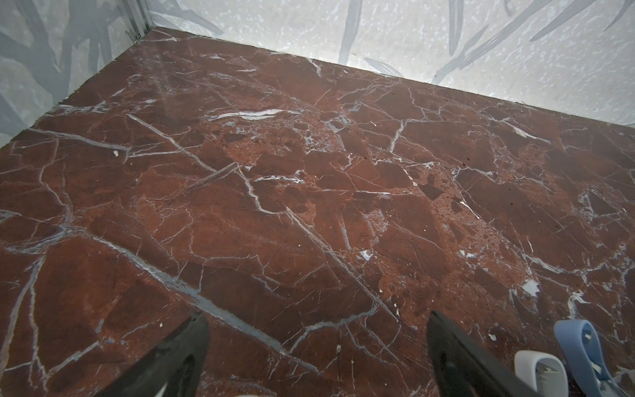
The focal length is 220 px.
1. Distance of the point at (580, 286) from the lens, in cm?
23.7 cm
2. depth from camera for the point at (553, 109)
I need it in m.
0.505 m
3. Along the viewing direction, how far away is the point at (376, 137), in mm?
323 mm
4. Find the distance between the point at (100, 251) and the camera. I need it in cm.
18.3 cm
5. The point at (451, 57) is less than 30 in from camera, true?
Yep
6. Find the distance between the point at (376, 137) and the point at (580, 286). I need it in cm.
27.2 cm
